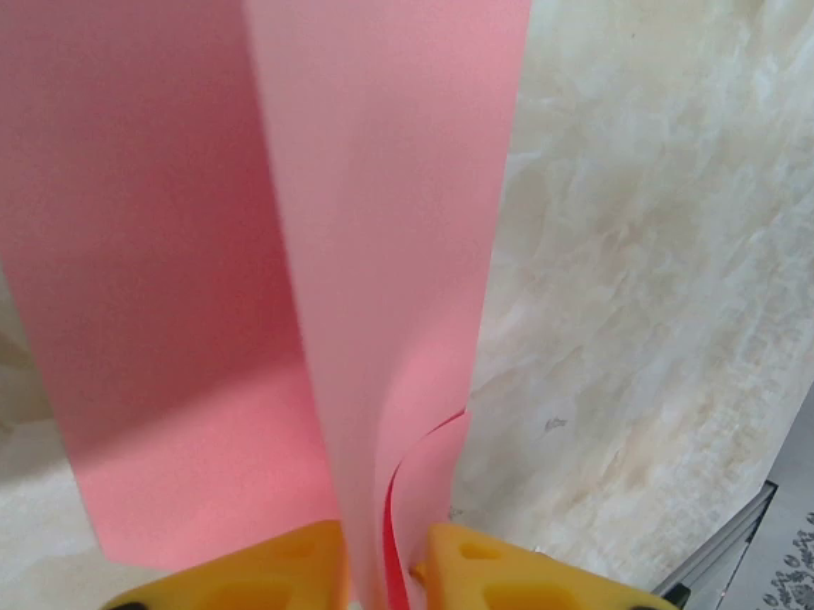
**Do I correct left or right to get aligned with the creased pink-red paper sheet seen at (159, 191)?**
Should be left.

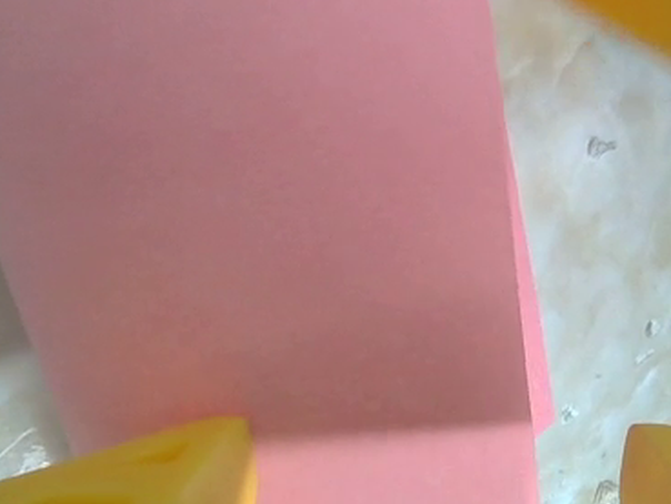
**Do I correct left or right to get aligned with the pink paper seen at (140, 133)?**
Should be left.

